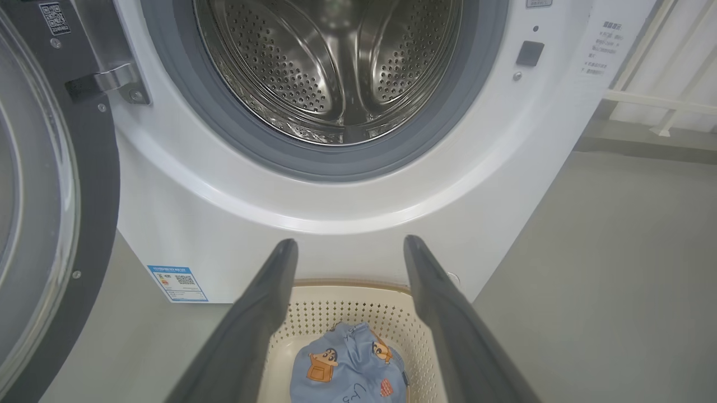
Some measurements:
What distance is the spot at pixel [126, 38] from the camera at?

about 24.2 cm

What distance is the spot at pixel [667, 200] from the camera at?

about 94.7 cm

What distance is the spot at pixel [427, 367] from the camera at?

about 39.7 cm

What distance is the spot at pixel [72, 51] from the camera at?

about 20.1 cm

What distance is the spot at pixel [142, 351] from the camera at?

about 45.3 cm

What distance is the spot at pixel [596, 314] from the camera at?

about 57.9 cm

